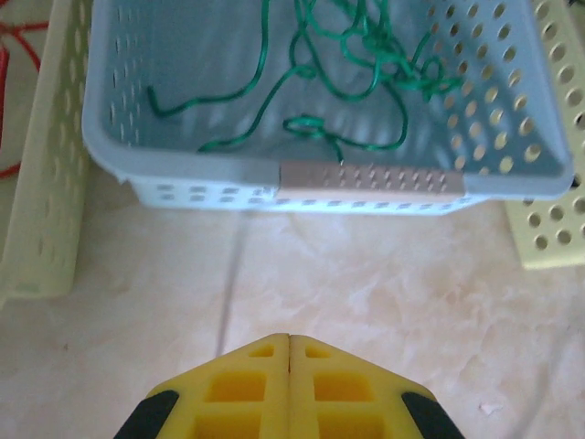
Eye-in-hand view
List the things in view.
Blue basket, pale yellow baskets, green cord, red cord, yellow gripper fingers
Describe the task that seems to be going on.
Cords seem to be being sorted into baskets by colour.
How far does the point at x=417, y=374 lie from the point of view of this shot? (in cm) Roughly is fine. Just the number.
21
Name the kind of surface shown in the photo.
A light, marbled tile floor
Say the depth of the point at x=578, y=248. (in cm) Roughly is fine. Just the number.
20
